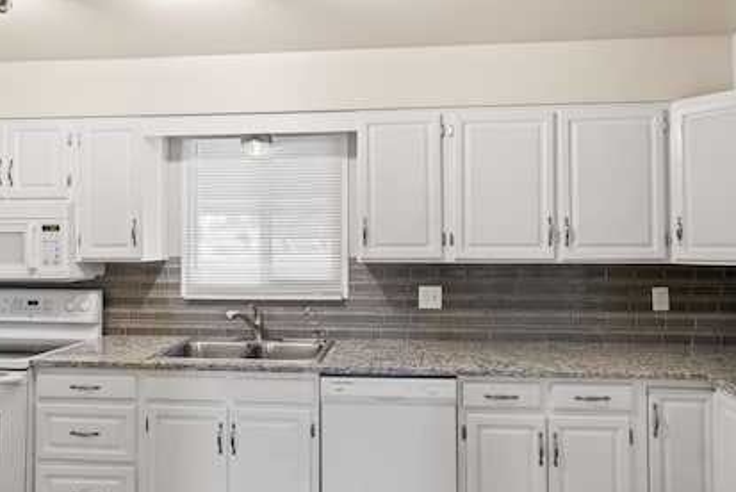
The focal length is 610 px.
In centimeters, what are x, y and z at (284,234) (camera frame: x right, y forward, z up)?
(-47, 342, 7)

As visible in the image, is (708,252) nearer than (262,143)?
Yes

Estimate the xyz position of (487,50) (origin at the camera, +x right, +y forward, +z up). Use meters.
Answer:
(0.59, 3.04, 0.97)

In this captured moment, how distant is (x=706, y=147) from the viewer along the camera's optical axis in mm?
2693

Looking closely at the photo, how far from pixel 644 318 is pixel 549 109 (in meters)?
1.17

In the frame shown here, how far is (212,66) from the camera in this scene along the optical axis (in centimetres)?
316

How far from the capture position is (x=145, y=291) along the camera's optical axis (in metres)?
3.45

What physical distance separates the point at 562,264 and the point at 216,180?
1936 millimetres

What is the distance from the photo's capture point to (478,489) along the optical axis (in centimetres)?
268

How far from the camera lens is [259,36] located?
2.87 metres

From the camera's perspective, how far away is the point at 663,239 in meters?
2.88

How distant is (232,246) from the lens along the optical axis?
3.45 meters

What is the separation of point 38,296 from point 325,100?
6.35ft

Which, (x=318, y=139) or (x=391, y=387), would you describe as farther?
(x=318, y=139)

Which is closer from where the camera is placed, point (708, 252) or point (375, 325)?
point (708, 252)

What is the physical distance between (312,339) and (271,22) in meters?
1.64

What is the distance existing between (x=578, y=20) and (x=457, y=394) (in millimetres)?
1726

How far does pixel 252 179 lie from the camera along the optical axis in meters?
3.44

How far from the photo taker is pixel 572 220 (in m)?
2.92

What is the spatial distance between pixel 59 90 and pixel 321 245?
1.62 meters

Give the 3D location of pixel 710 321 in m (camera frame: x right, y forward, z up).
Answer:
(1.71, 3.12, -0.38)
